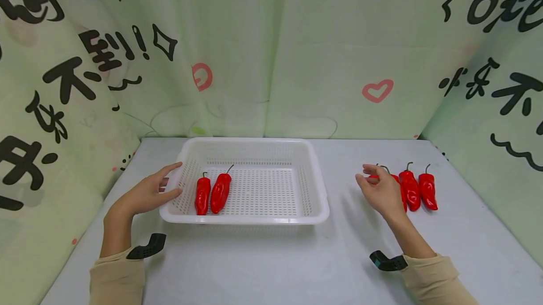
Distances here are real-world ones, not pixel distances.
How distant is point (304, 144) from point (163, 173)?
0.357 m

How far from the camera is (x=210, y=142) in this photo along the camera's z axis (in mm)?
604

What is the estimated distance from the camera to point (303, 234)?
0.515 m

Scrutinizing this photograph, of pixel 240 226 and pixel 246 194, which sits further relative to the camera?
pixel 246 194

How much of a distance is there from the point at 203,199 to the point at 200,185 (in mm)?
46

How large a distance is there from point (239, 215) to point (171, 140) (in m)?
0.410

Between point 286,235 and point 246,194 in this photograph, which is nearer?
point 286,235

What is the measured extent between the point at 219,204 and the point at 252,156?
187 mm

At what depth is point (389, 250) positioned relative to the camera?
19.64 inches

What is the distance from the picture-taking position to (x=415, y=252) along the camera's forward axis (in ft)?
1.297

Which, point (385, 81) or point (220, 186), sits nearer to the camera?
point (220, 186)

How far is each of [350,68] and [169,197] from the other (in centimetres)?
57.6

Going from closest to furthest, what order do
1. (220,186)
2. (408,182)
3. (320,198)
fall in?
(320,198)
(220,186)
(408,182)

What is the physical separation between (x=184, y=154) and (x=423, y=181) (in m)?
0.652

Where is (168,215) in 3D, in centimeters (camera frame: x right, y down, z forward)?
(-20.8, 14.2, 42.5)

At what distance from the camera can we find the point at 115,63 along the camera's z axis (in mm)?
551

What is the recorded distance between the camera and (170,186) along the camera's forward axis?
0.478 metres

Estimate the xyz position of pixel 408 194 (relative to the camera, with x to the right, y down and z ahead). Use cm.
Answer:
(35.9, 12.2, 58.9)

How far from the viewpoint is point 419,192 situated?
60.1cm

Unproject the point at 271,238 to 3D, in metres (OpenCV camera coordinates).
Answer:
(0.000, 0.221, 0.501)

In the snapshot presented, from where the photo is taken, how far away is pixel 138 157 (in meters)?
0.657

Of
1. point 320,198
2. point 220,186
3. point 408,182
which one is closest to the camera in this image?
point 320,198

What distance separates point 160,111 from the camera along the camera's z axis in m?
0.674
